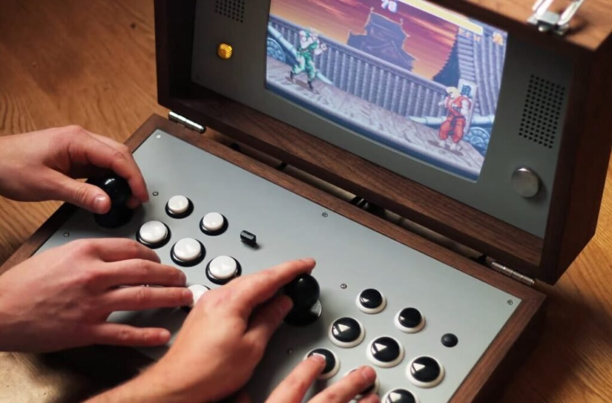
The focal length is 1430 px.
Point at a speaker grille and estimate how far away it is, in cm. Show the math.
Position in the image: (542, 111)
Endpoints: (538, 143), (545, 79)
Size in pixels = sqrt((545 - 538)**2 + (143 - 79)**2) = 64 px
Physical size ~ 6.5 cm
Depth = focal length * physical size / size in pixels = 1430 * 6.5 / 64 = 145.2 cm
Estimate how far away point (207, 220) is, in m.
1.592
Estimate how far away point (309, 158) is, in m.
1.645
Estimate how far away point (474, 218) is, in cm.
156.9
